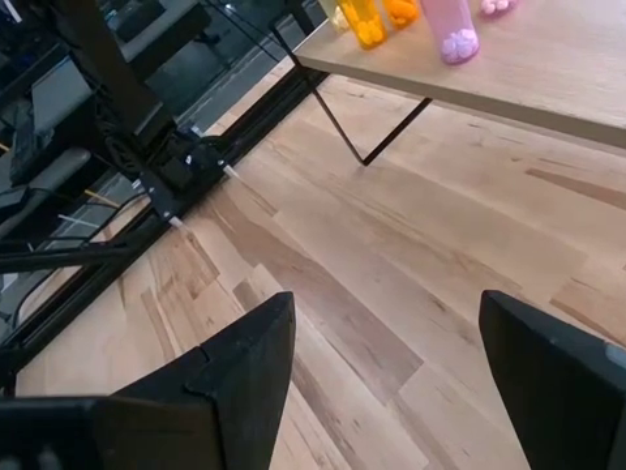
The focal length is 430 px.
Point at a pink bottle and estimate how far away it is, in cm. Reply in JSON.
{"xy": [463, 51], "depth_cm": 24.6}
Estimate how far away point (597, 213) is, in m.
0.313
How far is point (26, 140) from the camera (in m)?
0.998
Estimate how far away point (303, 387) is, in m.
0.347
